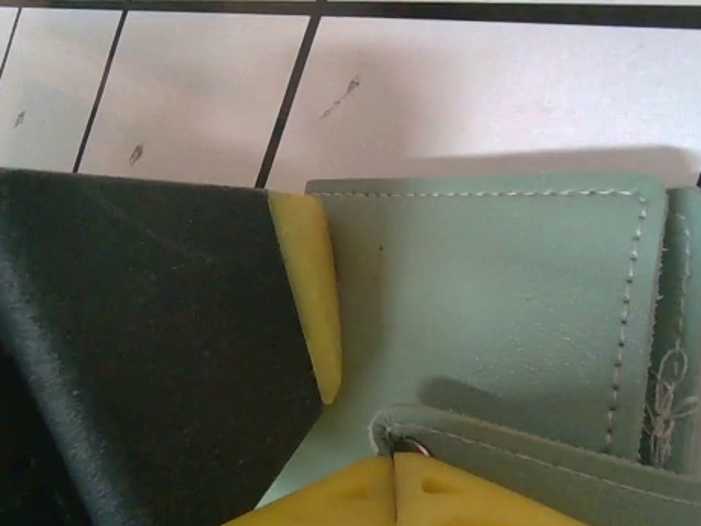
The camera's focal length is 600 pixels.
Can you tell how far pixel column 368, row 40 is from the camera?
138 mm

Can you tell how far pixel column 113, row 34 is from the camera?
218 mm

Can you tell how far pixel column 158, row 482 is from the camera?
73 mm

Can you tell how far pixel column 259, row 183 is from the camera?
154 mm

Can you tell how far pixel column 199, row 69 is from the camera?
180 mm

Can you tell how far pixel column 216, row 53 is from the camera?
175 mm

